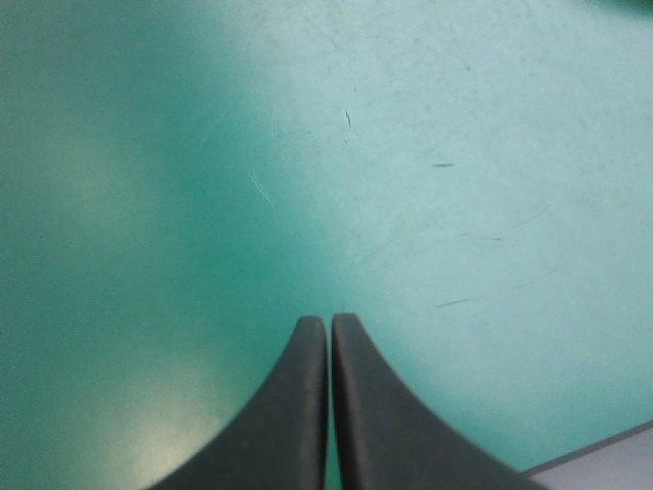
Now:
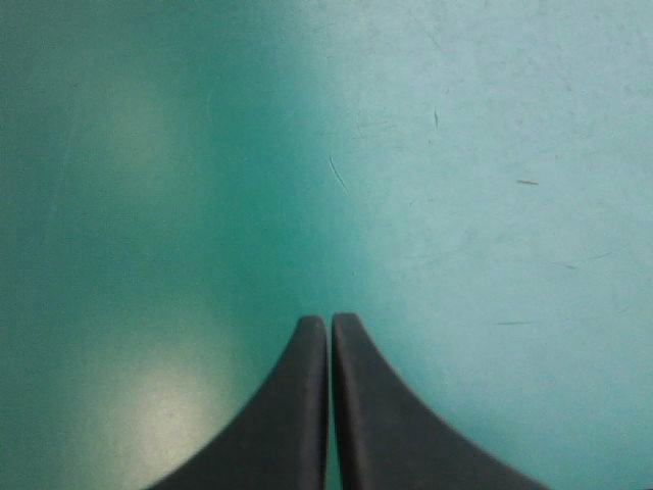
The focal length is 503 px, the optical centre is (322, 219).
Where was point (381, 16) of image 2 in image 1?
[279, 27]
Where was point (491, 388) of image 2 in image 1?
[441, 370]
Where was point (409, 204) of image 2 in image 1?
[336, 206]
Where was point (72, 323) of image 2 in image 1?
[17, 386]
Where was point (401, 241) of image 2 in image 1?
[334, 243]
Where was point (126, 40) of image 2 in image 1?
[28, 90]
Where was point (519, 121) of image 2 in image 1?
[427, 108]
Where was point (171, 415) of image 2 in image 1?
[133, 461]
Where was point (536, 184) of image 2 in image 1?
[452, 165]
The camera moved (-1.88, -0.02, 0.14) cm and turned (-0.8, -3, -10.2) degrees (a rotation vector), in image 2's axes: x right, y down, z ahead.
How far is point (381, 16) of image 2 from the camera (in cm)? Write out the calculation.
Same point in image 1: (279, 27)
Lens distortion: small
Corrected for the turn = (279, 27) rotated by (0.8, 3, 10.2) degrees = (341, 17)
Parallax in x = 341 - 381 = -40 px
Pixels from centre = 341 - 322 = 19 px
Depth = (focal length * move right - pixels from centre * move ahead) / parallax = (503 * (-1.88) - 19 * 0.14) / (-40) = (-945.64 - 2.66) / (-40) = -948.3 / (-40) = 23.7 cm
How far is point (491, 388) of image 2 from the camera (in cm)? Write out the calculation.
Same point in image 1: (441, 370)
Lens distortion: small
Corrected for the turn = (441, 370) rotated by (0.8, 3, 10.2) degrees = (440, 385)
Parallax in x = 440 - 491 = -51 px
Pixels from centre = 440 - 322 = 118 px
Depth = (focal length * move right - pixels from centre * move ahead) / parallax = (503 * (-1.88) - 118 * 0.14) / (-51) = (-945.64 - 16.52) / (-51) = -962.16 / (-51) = 18.9 cm
